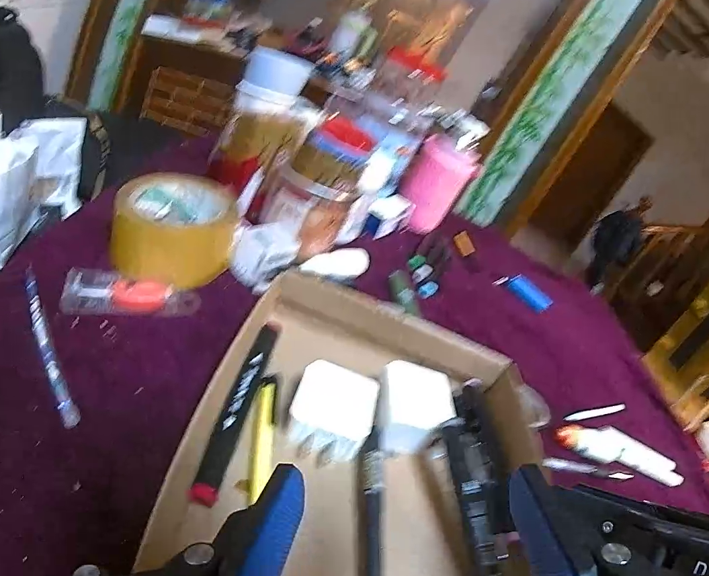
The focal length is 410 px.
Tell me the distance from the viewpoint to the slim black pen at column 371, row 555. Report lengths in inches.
6.8

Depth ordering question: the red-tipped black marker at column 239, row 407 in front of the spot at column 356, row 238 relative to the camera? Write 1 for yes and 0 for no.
1

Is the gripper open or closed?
It is open.

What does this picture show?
A gripper is held over an open cardboard box of pens and white plug adapters on a table with a purple cloth, with tape, jars and other clutter around it.

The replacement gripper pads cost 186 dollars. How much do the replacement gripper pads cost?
The replacement gripper pads cost 186 dollars.

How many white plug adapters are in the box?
Two.

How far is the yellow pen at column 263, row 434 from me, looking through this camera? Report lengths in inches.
8.5

